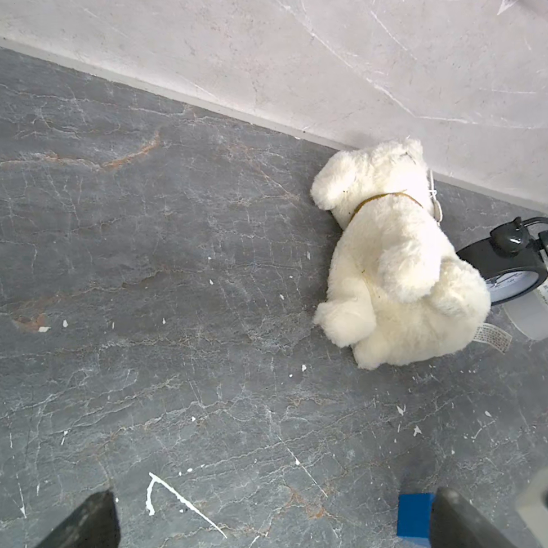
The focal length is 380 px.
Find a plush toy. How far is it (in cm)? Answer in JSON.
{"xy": [393, 259], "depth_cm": 29.7}
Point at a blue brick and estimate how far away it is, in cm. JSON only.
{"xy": [413, 518], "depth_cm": 32.4}
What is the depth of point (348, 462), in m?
0.34
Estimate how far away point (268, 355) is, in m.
0.35
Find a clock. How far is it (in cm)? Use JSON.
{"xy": [515, 276], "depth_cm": 42.6}
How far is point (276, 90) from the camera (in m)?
0.48
